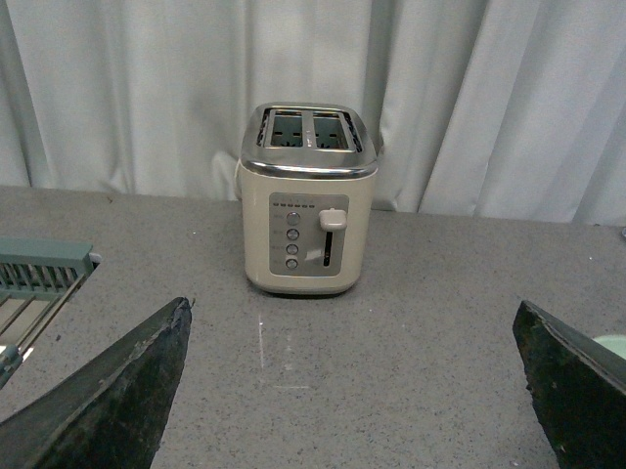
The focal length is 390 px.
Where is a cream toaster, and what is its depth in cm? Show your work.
Location: (307, 166)
Opposite edges: (240, 194), (371, 203)
Size in the image = √((371 - 240)² + (203 - 194)²) = 131 px
Real size ≈ 14.5 cm
Distance from the camera = focal length · real size / size in the image = 390 · 14.5 / 131 = 43.2 cm
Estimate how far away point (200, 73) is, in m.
0.59
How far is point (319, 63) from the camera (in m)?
0.59
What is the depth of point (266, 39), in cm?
57.3
